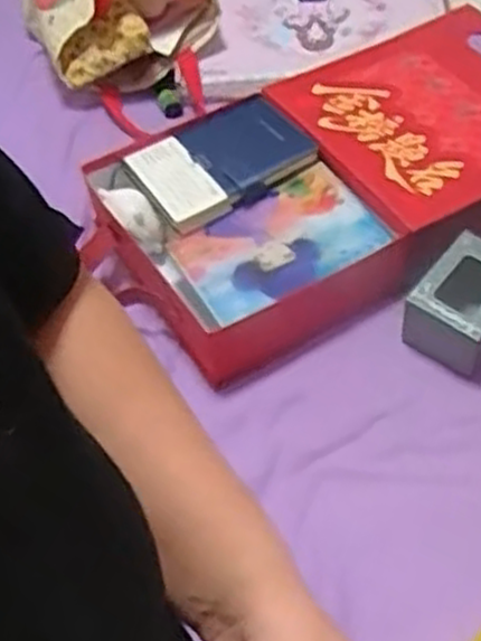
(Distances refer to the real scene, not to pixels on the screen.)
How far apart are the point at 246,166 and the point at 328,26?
1.214 feet

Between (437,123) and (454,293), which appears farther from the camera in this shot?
(437,123)

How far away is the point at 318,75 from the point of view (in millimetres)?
1040

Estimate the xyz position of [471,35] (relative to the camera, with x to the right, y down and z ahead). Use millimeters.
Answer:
(300, -371, 1072)

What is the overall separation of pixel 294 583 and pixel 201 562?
4.2cm

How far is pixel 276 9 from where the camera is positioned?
118.9cm

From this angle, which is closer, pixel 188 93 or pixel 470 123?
pixel 470 123

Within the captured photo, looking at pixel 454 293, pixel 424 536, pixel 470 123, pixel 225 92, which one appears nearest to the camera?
pixel 424 536

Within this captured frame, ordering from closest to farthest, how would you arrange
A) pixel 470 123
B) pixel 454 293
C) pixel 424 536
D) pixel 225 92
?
pixel 424 536, pixel 454 293, pixel 470 123, pixel 225 92

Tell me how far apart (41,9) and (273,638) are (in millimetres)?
968

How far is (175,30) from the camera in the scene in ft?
3.645

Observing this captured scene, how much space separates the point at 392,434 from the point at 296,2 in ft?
2.252

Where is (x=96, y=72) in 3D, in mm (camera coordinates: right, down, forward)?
(-174, -305, 1065)

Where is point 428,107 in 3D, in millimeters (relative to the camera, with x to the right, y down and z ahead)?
(222, -251, 981)

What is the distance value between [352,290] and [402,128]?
229 millimetres

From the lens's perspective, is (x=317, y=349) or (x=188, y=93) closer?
(x=317, y=349)

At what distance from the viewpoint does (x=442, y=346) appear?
31.95 inches

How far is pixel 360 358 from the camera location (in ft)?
2.697

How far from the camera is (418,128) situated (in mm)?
950

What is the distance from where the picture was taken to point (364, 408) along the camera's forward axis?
797 mm

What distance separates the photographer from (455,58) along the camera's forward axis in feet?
3.475

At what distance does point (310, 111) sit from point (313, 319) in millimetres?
283

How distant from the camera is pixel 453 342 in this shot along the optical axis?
2.639ft
